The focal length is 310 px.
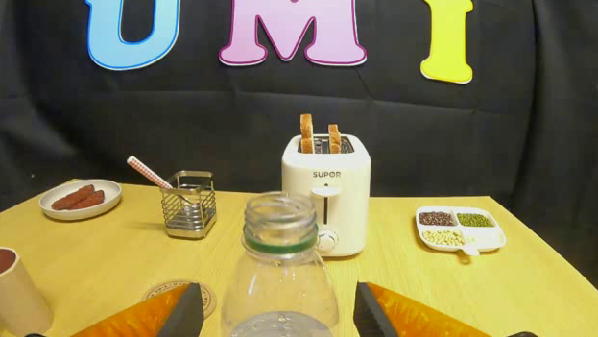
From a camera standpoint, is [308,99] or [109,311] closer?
[109,311]

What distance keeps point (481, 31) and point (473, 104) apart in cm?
24.0

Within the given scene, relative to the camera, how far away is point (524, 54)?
0.685 m

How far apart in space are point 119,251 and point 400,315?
471 mm

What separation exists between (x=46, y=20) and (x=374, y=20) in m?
0.989

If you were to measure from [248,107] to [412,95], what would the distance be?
39.8cm

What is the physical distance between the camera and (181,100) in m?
0.711

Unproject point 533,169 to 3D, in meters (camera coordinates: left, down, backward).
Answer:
(-0.694, 0.006, -0.743)

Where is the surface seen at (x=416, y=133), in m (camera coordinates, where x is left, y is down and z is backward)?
(-0.292, -0.098, -0.742)

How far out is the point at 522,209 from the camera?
0.779 metres

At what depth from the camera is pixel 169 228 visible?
50.0 centimetres

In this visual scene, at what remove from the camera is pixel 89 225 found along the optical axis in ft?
1.702

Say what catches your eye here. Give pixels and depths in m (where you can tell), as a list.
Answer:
- bottle (279,311): 0.130 m
- cup (1,289)

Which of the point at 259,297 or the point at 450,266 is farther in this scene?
the point at 450,266

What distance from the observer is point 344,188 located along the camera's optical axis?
16.15 inches

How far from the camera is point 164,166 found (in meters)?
0.770

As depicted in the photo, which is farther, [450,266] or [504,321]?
[450,266]

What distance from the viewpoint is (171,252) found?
0.448m
